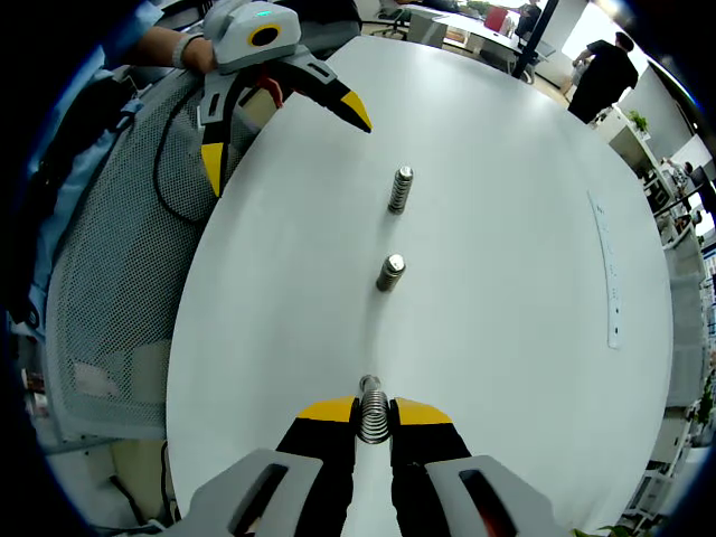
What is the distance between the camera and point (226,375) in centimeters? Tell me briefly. Roughly 18.6 centimeters.
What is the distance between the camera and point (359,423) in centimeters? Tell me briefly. Roughly 9.1 centimeters.
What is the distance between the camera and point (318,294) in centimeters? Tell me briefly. Roughly 21.1 centimeters.
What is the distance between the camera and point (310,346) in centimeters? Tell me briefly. Roughly 20.0 centimeters.
